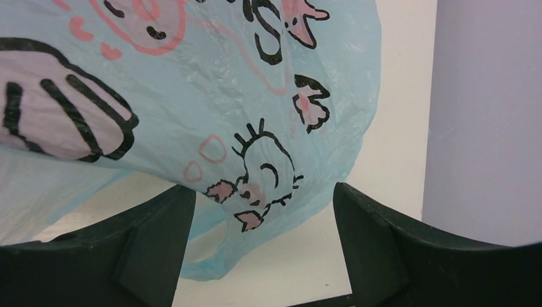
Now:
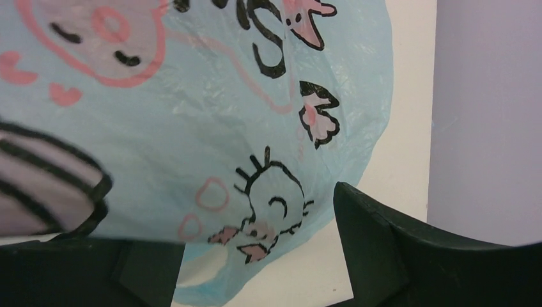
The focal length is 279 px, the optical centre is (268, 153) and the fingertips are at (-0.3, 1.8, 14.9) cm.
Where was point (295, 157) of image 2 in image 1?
[287, 134]
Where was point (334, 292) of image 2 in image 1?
[328, 287]
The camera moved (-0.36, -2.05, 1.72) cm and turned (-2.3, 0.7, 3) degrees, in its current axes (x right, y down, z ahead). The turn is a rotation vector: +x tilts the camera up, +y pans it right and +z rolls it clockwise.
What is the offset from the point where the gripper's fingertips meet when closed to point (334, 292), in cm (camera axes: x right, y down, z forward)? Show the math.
Match in image 1: (328, 287)
Lens distortion: small
Corrected for the turn = (328, 287) rotated by (2.3, -0.7, -3) degrees = (330, 270)
Disparity in y = 270 − 292 = -22 px
Pixels from centre = 270 − 153 = 117 px
Depth = (focal length × move down − pixels from centre × move ahead) / disparity = (279 × (-2.05) − 117 × 1.72) / (-22) = (-571.95 − 201.24) / (-22) = -773.19 / (-22) = 35.1 cm
Right of the camera ≈ 8.4 cm
Down from the camera ≈ 17.8 cm
Offset = (right, down, depth) − fingertips = (8.4, 17.8, 35.1) − (-0.3, 1.8, 14.9) = (8.7, 16.0, 20.2) cm
Would closing now pinch that exact spot? no
